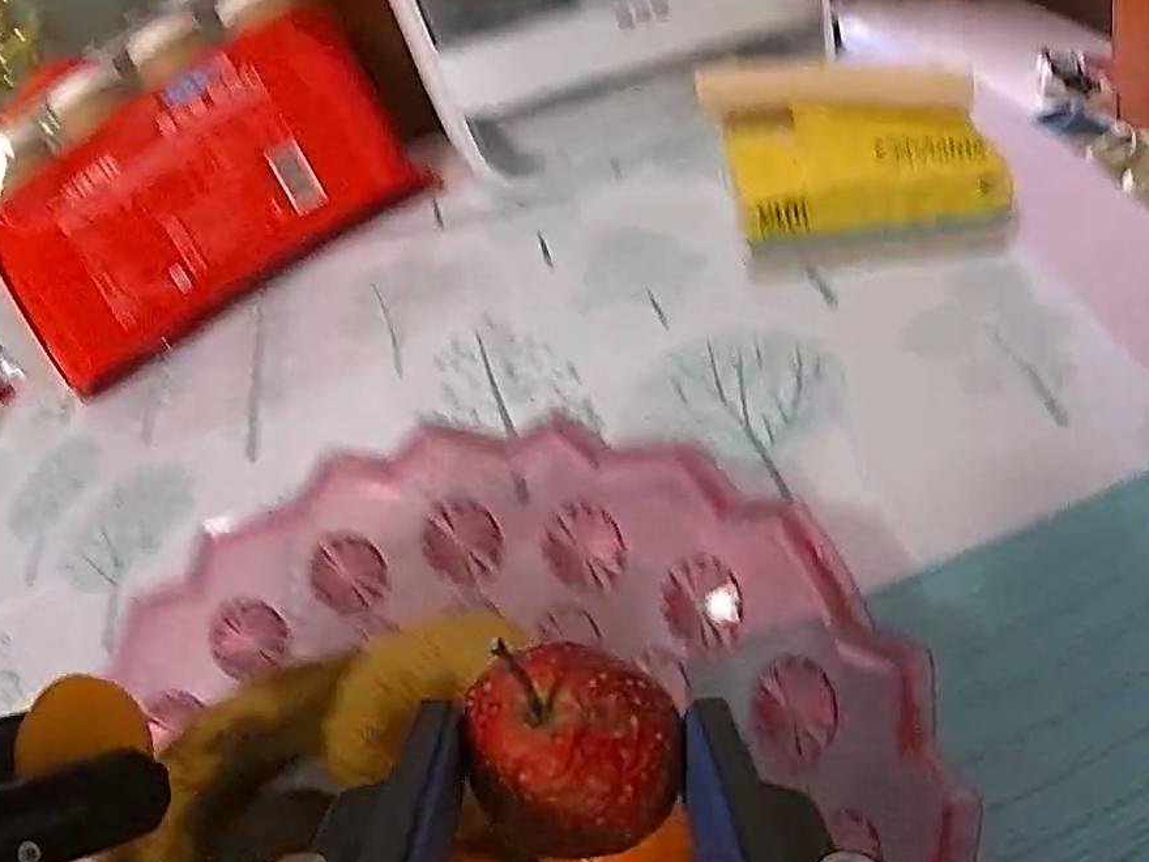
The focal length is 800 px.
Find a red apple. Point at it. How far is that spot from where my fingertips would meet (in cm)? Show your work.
Where the fingertips would meet: at (577, 731), depth ≈ 12.9 cm
Red apple: at (571, 735), depth ≈ 11.2 cm
Ahead = object depth - fingertip depth = 11.2 - 12.9 = -1.7 cm
Right of the fingertips ≈ -0.1 cm
Down from the fingertips ≈ -0.4 cm
Distance = sqrt(ahead^2 + right^2 + down^2) = sqrt((-1.7)^2 + (-0.1)^2 + (-0.4)^2) = 1.7 cm
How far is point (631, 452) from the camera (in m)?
0.235
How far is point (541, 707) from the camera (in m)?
0.114
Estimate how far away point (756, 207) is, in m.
0.342
